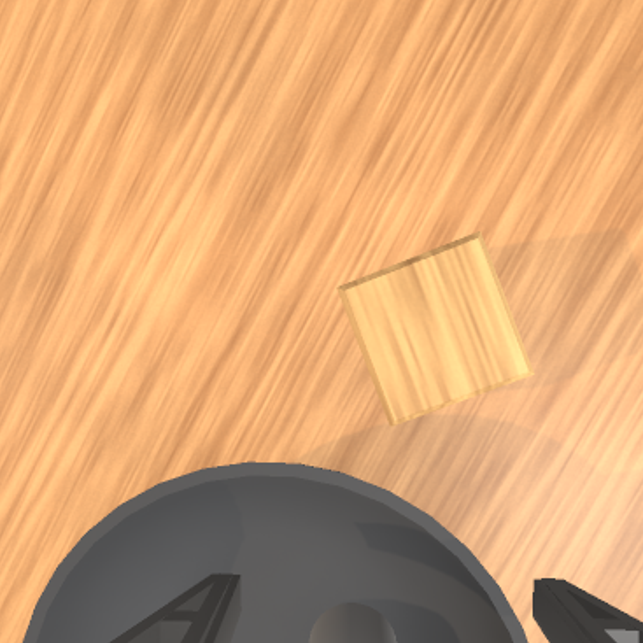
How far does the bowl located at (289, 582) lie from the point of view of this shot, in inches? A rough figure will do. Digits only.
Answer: 5
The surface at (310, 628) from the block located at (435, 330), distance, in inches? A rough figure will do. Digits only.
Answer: 4
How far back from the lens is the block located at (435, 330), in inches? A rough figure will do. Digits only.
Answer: 4
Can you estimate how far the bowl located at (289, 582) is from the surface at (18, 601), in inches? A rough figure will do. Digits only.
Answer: 3
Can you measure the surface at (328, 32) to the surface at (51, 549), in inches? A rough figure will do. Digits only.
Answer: 7
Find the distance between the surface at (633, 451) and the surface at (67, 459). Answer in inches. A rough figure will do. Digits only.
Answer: 6
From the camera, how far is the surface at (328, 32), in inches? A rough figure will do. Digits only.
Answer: 5
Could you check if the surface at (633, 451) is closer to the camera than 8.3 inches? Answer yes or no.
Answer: yes
